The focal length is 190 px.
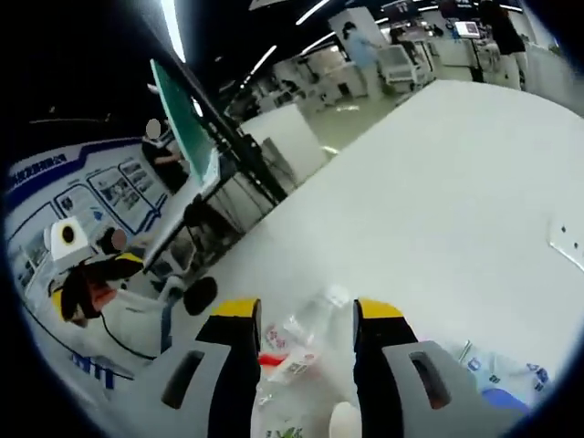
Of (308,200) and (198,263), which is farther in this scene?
(198,263)

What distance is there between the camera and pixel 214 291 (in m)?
0.325

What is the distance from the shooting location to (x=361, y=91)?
320.6 cm

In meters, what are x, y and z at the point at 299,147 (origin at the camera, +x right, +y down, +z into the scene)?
(-0.028, -0.642, 1.824)

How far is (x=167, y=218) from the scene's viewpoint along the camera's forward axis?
1.154ft

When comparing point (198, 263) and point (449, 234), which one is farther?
point (198, 263)

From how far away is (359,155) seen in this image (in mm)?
393

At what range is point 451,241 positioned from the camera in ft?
0.556

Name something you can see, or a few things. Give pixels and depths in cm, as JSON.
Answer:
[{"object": "bottle", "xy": [306, 339], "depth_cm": 14.7}]

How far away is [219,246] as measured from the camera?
6.056ft

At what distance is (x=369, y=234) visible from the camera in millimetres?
246

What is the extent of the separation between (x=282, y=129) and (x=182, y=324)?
1703 mm

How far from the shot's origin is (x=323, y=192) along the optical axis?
1.212ft

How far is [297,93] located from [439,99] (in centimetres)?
452.6

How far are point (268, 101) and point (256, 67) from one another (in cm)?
107.2

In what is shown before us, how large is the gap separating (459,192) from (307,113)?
4529 mm

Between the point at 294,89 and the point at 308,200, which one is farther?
the point at 294,89

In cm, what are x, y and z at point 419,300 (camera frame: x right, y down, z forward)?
(11.6, 8.8, 15.2)
